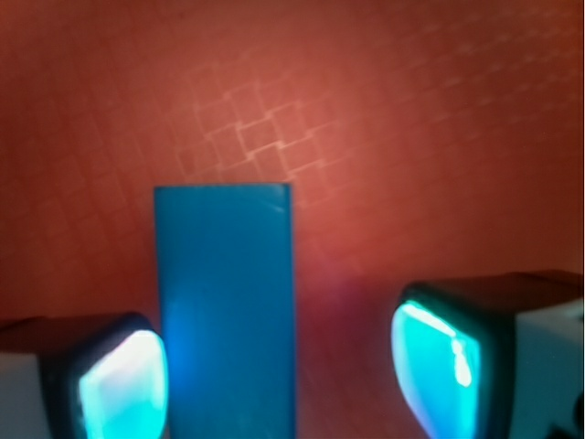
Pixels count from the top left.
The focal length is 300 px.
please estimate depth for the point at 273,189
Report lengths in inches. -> 2.8 inches.
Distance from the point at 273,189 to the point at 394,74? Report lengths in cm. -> 5.1 centimeters.
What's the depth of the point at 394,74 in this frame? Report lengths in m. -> 0.084 meters.
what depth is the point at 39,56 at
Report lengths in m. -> 0.077 meters.
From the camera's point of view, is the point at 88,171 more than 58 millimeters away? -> Yes.
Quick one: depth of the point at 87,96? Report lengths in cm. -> 7.9 centimeters.
